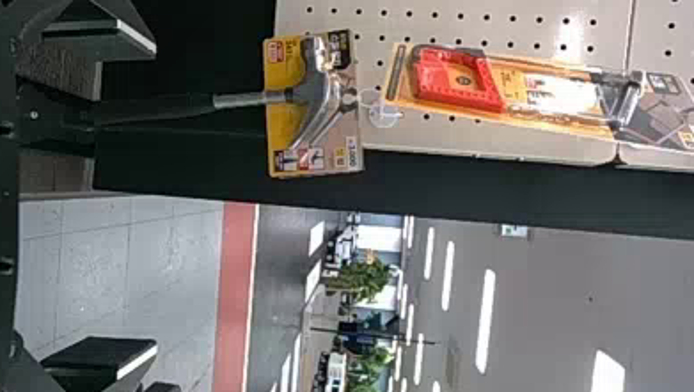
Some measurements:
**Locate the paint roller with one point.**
I can't answer that: there isn't a paint roller in the photo.

